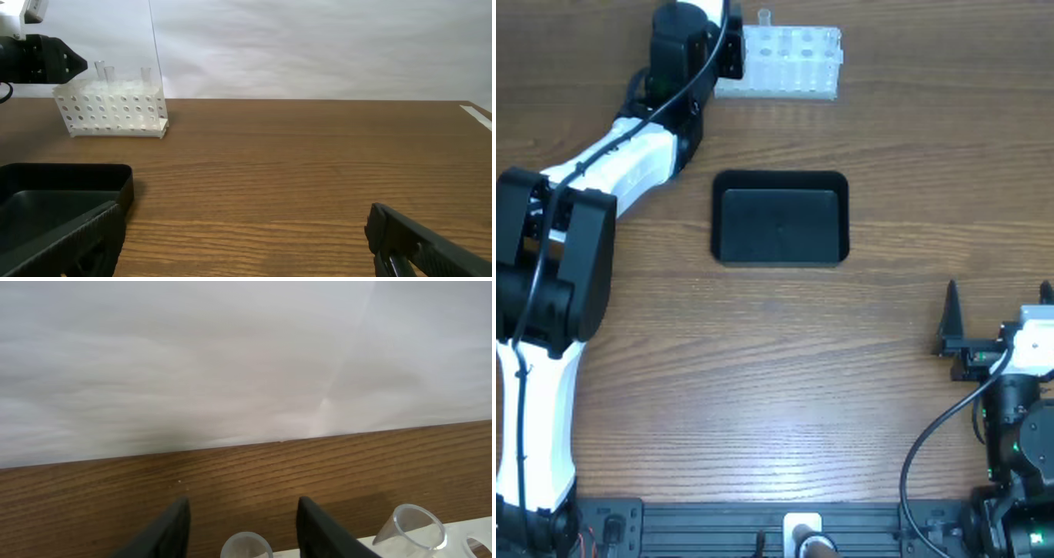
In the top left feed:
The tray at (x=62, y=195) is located 357 millimeters from the end effector's fingertips.
